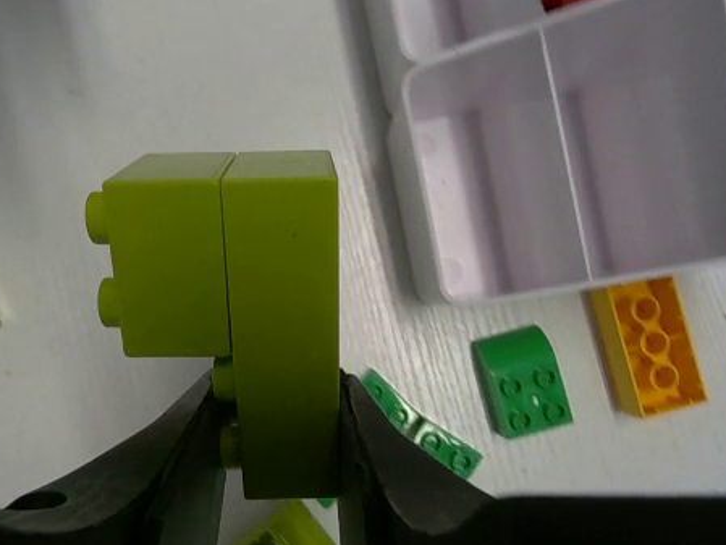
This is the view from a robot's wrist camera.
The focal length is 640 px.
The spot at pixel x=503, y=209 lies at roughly 30.9 centimetres from the camera.
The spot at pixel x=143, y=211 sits 10.1 centimetres from the camera.
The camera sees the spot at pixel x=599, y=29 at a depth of 24.8 centimetres.
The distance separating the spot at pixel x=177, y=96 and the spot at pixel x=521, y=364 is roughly 21.4 centimetres.
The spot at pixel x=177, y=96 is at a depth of 31.9 centimetres.
